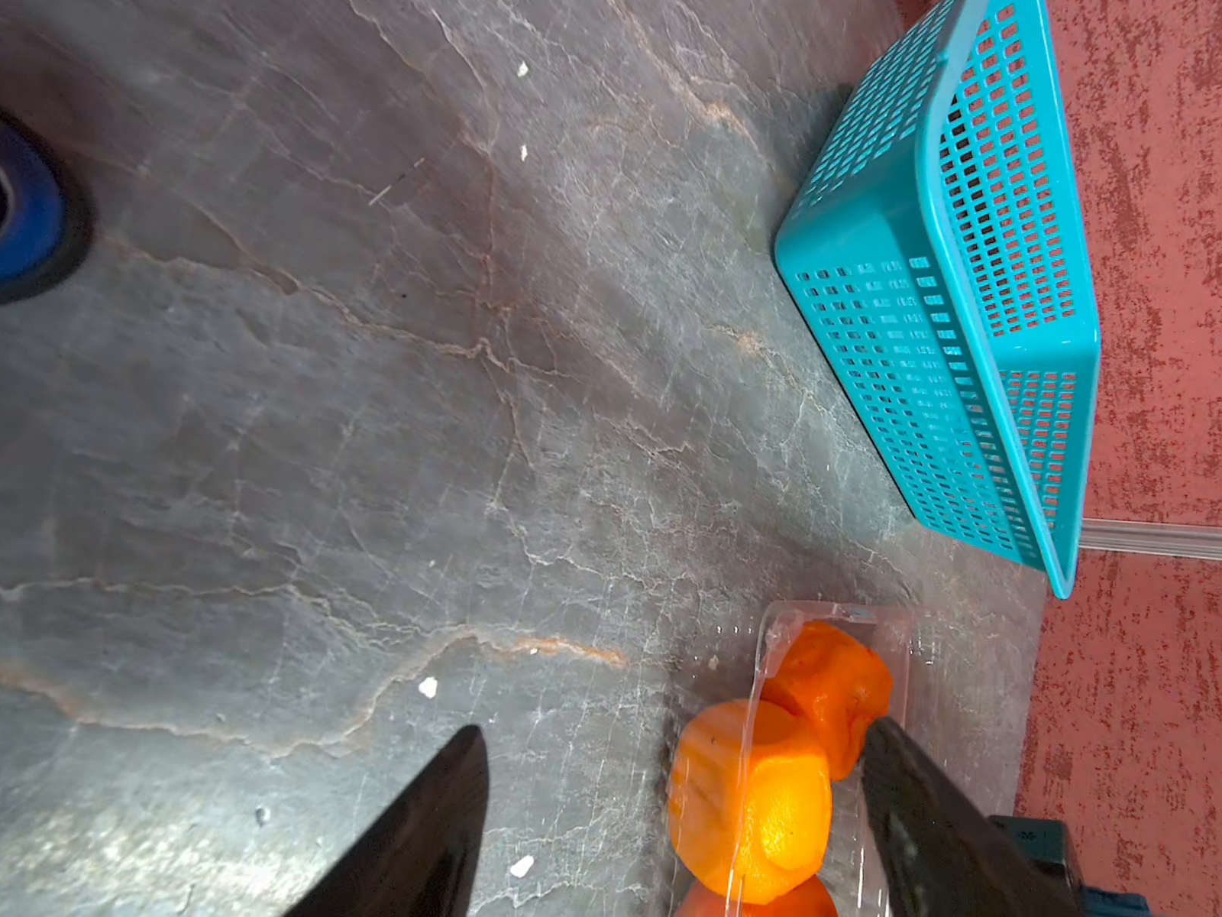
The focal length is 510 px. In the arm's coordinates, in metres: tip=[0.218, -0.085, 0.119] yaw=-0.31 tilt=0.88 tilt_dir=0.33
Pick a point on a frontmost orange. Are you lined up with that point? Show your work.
Frontmost orange: at (746, 804)
Spot straight below the gripper: (449, 616)
Error right in the picture ≈ 0.093 m
Error up in the picture ≈ -0.077 m
Picture right, in the arm's axes = (cos(yaw), sin(yaw)) = (cos(-0.31), sin(-0.31)) = (0.952, -0.305)
Picture up, in the arm's axes = (-sin(yaw), cos(yaw)) = (0.305, 0.952)
Move = error right × picture right + error up × picture up = 0.093 × (0.952, -0.305) + (-0.077) × (0.305, 0.952) = (0.065, -0.102) m
Target = tip + move = (0.218, -0.085) + (0.065, -0.102) = (0.283, -0.187) m
Distance to move = √(0.065² + (-0.102)²) = 0.121 m
Lined up (within 0.02 m)? 0.121 ≥ 0.02, so no
